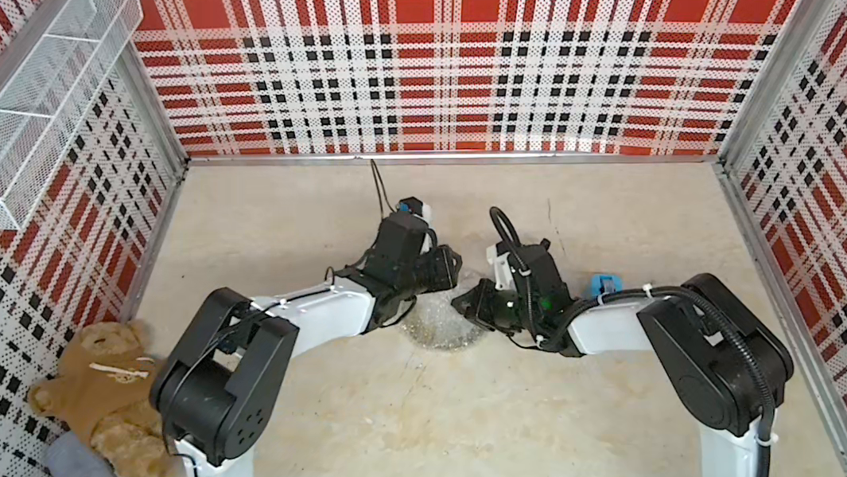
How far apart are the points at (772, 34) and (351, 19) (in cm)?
75.5
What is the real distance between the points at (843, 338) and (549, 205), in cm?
53.3
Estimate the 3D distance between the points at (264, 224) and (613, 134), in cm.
75.5
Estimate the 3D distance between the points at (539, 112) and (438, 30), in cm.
30.0
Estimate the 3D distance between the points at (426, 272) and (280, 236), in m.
0.385
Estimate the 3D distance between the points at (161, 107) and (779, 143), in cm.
121.2
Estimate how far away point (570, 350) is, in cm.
75.9
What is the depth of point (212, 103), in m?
1.172
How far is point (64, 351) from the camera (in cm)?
87.3
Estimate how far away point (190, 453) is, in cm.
53.3
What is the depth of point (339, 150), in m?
1.291
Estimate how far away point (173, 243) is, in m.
1.109
